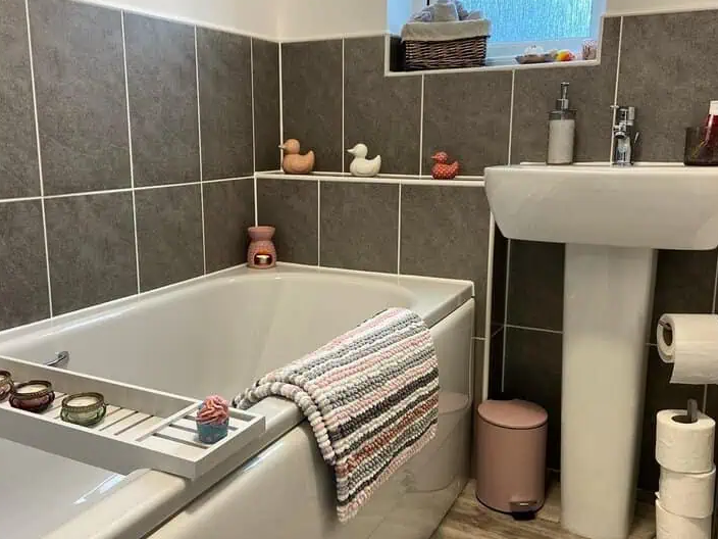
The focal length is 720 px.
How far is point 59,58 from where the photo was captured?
151 centimetres

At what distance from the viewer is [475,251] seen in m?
1.90

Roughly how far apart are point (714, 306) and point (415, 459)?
888mm

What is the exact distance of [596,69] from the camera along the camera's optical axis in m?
1.86

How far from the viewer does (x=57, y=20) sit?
1.50 metres

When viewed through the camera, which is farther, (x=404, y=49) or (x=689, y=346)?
(x=404, y=49)

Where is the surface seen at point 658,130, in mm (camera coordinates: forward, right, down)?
(1825, 742, -346)

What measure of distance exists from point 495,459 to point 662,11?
118cm

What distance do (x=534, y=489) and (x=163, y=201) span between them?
1193mm

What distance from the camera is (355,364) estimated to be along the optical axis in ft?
3.97

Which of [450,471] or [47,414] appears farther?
[450,471]

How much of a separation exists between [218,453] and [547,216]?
95cm

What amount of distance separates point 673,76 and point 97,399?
1516 mm

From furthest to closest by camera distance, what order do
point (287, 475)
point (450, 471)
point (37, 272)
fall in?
point (450, 471) → point (37, 272) → point (287, 475)

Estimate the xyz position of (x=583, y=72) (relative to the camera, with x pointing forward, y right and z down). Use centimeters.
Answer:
(187, 57, -50)

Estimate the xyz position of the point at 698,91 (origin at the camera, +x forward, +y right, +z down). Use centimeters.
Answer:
(177, 82, -43)

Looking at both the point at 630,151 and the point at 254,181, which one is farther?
the point at 254,181

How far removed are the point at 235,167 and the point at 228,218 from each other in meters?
0.15

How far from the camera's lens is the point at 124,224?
1719mm

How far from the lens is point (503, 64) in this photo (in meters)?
2.20

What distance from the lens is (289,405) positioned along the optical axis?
1062mm

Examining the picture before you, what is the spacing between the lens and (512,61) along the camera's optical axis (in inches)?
87.0

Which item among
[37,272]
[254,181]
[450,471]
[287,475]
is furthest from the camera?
[254,181]
